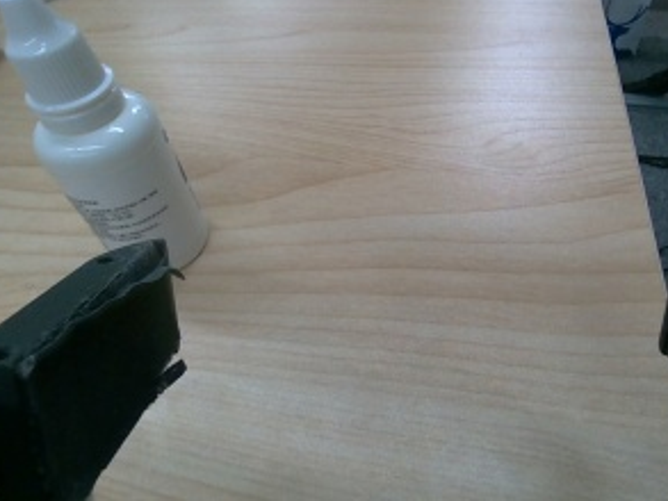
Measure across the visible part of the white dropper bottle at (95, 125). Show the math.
Physical span: about 2.8 cm
Endpoints: (45, 162), (138, 94)
Span in the image = sqrt((138 - 45)^2 + (162 - 94)^2) = 115 px
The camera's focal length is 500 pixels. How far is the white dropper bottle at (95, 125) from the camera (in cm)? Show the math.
Depth = focal length * physical span / span in the image = 500 * 2.8 / 115 = 12.2 cm
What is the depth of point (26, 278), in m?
0.157
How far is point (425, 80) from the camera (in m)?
0.215
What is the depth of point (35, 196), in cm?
18.2
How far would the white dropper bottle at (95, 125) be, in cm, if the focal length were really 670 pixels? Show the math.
Depth = focal length * physical span / span in the image = 670 * 2.8 / 115 = 16.3 cm
